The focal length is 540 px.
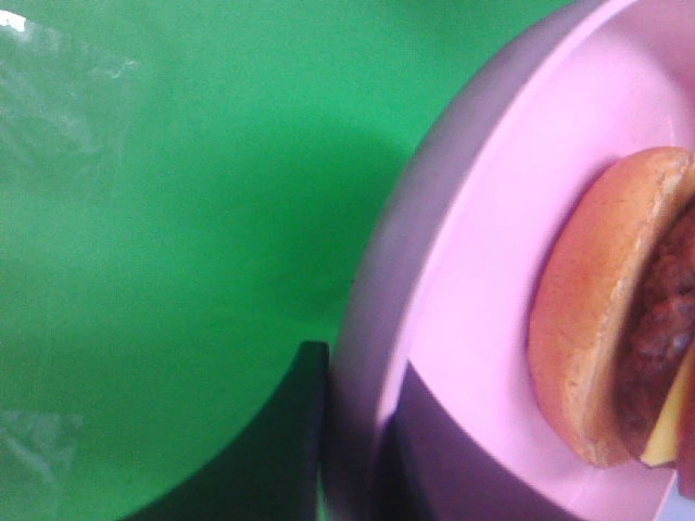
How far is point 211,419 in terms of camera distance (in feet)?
0.87

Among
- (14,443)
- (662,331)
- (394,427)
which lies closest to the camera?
(394,427)

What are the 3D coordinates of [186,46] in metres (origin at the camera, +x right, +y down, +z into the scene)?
(-0.065, -0.079, 0.220)

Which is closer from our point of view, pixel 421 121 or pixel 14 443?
pixel 14 443

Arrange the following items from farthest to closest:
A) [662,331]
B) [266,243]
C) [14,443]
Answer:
1. [266,243]
2. [14,443]
3. [662,331]

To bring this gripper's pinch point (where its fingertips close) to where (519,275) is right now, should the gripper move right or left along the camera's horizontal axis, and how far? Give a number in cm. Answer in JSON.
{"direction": "right", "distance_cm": 5.1}

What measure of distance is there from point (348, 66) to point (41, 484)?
0.23m

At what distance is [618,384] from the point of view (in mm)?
158

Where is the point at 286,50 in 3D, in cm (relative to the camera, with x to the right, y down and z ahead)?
(-2.8, -8.7, 24.8)

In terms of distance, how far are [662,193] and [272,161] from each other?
16.2cm

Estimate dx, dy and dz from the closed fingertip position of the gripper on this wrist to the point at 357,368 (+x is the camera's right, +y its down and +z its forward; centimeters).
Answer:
(0.1, -1.0, -2.9)

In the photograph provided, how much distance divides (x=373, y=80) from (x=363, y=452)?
228mm

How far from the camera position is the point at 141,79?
214 millimetres

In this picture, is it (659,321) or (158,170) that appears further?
(158,170)

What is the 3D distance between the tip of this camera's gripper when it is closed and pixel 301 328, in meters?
0.17

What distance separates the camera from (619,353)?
0.16m

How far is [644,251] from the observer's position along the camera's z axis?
0.16 meters

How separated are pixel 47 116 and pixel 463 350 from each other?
16.8 centimetres

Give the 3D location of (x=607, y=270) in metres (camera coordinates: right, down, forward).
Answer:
(0.074, 0.008, 0.156)

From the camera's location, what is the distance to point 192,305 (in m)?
0.25

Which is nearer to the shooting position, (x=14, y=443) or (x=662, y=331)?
(x=662, y=331)

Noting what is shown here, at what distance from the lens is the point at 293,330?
0.937 ft

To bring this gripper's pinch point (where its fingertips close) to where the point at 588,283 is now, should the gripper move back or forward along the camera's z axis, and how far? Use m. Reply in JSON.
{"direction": "forward", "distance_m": 0.038}

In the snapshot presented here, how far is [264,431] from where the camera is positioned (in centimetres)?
7.9

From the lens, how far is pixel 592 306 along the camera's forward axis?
0.512 ft

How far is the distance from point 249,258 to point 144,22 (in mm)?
109
